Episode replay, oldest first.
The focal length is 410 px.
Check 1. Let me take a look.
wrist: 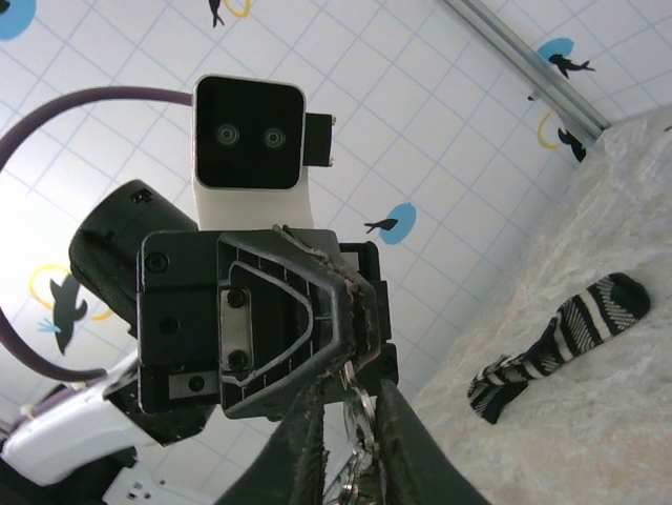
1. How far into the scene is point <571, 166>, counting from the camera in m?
~0.790 m
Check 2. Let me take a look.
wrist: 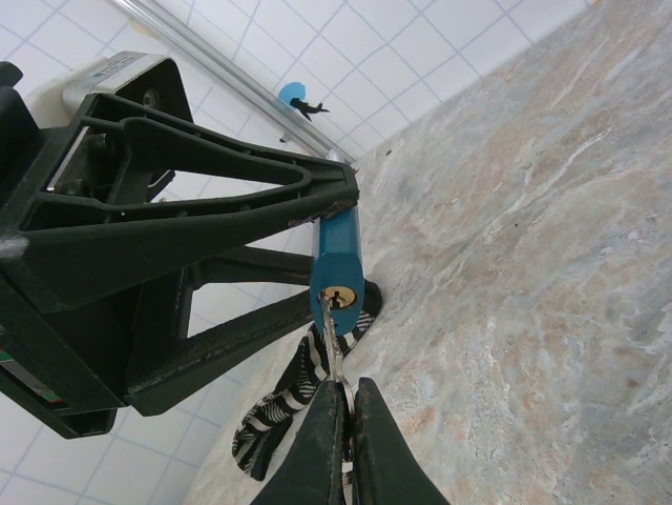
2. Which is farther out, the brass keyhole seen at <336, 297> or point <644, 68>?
point <644, 68>
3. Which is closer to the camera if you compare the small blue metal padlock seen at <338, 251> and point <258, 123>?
the small blue metal padlock seen at <338, 251>
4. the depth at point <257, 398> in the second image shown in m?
~0.547 m
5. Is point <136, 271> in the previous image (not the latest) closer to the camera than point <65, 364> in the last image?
no
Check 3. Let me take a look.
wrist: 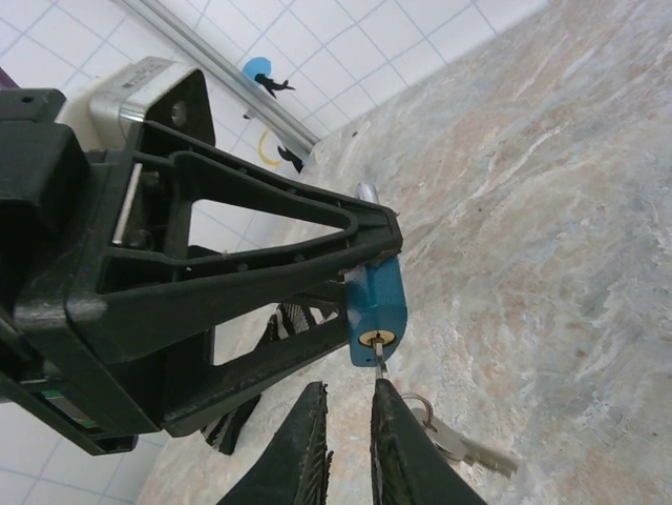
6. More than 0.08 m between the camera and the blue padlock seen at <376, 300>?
yes
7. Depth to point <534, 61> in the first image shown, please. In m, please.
~0.738 m
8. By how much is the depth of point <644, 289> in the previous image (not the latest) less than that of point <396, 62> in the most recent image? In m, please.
0.401 m
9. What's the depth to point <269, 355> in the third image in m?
~0.135 m
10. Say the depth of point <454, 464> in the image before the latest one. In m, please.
~0.250 m
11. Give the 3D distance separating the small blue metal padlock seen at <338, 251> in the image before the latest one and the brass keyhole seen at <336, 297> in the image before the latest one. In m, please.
~0.017 m
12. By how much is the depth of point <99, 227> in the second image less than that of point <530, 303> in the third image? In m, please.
0.178 m
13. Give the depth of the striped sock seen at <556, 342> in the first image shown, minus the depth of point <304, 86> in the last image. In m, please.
-0.242 m
